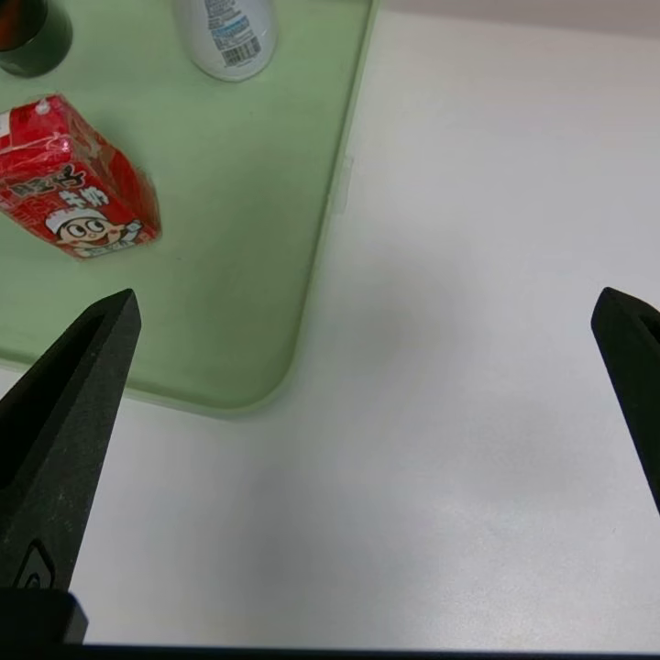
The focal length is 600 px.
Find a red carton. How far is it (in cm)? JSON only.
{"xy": [40, 166], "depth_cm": 22.7}
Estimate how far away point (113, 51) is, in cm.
33.0
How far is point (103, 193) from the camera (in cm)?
25.2
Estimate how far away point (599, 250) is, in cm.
28.2
